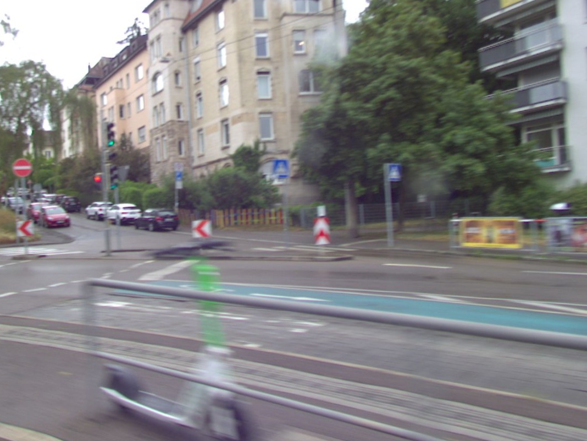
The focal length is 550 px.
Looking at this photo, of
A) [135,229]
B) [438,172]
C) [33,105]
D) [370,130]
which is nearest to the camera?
[438,172]

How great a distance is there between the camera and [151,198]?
42.5m

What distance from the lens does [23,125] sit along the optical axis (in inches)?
1203

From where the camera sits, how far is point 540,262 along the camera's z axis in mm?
16120

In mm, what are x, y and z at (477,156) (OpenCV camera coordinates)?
(6990, -2454, 22877)

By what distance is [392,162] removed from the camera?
23088 millimetres

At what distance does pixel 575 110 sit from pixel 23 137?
2974cm

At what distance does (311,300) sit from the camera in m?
9.52

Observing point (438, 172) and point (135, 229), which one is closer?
point (438, 172)

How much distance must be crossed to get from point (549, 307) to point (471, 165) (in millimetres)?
13609

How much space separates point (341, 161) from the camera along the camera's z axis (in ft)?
78.0

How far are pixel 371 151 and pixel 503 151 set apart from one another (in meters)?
5.56

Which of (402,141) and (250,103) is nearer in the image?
(402,141)

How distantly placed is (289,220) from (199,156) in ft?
46.7

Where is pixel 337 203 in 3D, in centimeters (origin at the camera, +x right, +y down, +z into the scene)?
(337, -133, 4494)

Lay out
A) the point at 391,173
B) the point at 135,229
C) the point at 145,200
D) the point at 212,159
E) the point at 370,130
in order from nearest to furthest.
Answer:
1. the point at 391,173
2. the point at 370,130
3. the point at 135,229
4. the point at 145,200
5. the point at 212,159

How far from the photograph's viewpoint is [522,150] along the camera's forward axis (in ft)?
80.5

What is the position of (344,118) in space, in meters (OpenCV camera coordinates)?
(2.03, -4.10, 23.37)

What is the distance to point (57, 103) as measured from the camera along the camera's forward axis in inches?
1150

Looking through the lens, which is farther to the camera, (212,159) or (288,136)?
(212,159)

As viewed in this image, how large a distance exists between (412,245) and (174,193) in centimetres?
2405

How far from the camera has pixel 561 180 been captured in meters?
31.4

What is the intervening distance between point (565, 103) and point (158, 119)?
3327 centimetres
